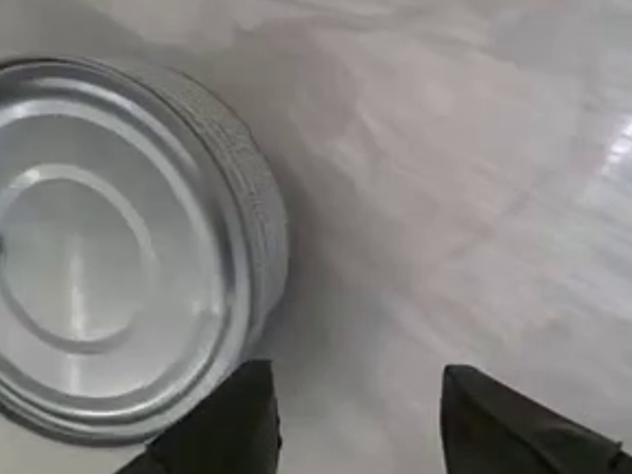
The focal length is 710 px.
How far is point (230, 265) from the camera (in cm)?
14.5
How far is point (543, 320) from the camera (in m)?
0.145
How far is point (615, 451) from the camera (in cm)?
7.6
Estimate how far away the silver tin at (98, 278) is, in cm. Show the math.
Physical span ≈ 8.5 cm
Edge pixels: (94, 442), (105, 62)
Apparent span = √((105 - 94)² + (442 - 62)²) = 380 px
Distance = focal length · physical span / apparent span = 710 · 8.5 / 380 = 15.9 cm
